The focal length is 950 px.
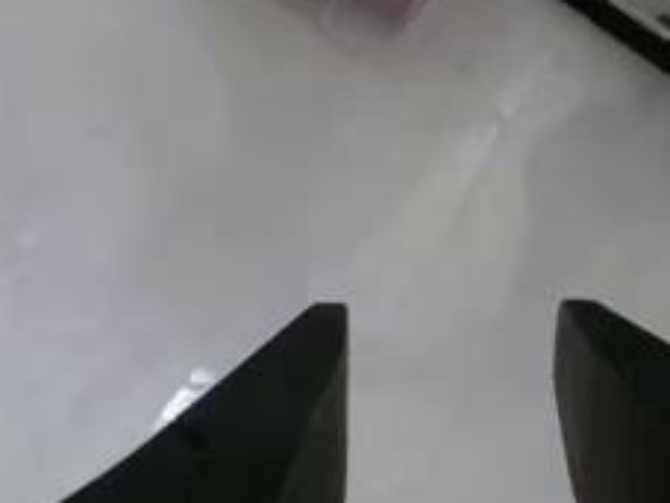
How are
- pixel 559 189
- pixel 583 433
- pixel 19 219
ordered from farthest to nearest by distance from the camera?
pixel 559 189, pixel 19 219, pixel 583 433

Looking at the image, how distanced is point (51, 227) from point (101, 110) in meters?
0.062

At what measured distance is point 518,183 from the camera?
1.449 ft

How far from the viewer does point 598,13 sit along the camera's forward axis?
55.3 centimetres

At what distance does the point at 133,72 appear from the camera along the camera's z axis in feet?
1.287

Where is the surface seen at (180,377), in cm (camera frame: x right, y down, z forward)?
(-5.1, 4.1, 31.9)

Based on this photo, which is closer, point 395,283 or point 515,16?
point 395,283

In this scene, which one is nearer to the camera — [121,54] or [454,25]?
[121,54]

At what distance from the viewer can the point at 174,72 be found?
15.82 inches

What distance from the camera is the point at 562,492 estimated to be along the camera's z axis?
0.348 m

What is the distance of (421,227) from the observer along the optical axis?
0.402 meters

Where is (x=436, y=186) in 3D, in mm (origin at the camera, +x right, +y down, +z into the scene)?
(45, -29, 421)

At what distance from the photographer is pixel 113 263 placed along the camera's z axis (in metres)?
0.334

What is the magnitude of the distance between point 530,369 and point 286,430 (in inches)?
12.37

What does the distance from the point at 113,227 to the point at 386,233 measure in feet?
0.365

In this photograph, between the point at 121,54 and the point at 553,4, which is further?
the point at 553,4

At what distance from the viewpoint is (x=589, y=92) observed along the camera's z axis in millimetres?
510

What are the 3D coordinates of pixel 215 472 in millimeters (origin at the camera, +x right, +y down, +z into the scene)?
(-8, 15, 68)

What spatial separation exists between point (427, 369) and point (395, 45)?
7.29 inches

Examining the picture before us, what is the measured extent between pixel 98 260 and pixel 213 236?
0.045 m

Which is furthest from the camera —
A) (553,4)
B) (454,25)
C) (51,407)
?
(553,4)

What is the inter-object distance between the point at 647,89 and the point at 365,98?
193mm

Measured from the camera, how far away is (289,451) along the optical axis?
7.1 centimetres
